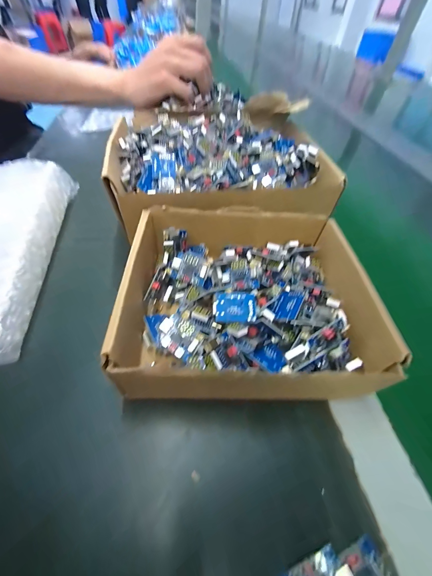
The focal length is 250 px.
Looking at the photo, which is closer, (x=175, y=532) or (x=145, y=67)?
(x=175, y=532)

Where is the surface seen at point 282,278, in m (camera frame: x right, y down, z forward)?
(0.056, -0.008, 0.211)

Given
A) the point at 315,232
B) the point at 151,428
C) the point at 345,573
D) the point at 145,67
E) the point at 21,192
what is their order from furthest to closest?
the point at 145,67 → the point at 21,192 → the point at 315,232 → the point at 151,428 → the point at 345,573

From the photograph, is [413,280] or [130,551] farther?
[413,280]

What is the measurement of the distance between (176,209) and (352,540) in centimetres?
22.9

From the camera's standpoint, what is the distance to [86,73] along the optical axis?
346 mm

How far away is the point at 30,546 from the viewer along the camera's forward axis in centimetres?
15.7

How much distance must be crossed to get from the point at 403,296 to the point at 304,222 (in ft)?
1.993

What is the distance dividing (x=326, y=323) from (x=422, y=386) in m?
0.483

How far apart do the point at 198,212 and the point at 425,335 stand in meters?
0.632

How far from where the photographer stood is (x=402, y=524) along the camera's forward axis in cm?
24.9

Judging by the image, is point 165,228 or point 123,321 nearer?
point 123,321

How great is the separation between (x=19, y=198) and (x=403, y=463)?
0.557 metres

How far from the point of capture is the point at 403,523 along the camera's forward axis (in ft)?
0.818

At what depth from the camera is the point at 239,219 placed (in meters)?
0.217

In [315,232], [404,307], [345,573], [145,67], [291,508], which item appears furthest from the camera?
[404,307]

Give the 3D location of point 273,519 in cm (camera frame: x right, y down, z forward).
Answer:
(3.2, 12.8, 13.9)

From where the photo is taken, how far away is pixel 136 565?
144mm

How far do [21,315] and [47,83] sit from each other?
1.155 ft

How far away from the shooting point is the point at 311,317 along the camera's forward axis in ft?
0.564

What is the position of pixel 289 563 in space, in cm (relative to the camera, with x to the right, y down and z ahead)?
(3.5, 13.0, 11.8)

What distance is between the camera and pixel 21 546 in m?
0.157

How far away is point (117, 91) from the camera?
0.356 m
